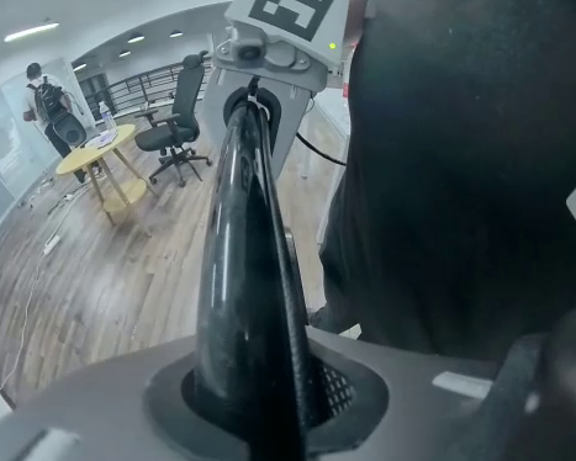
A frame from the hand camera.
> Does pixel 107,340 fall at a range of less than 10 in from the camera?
nope
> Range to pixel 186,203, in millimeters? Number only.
1397
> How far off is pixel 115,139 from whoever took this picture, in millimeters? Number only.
737
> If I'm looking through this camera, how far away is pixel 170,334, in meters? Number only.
0.781
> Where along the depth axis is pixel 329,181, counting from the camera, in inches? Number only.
65.7
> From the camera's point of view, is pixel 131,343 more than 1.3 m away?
nope
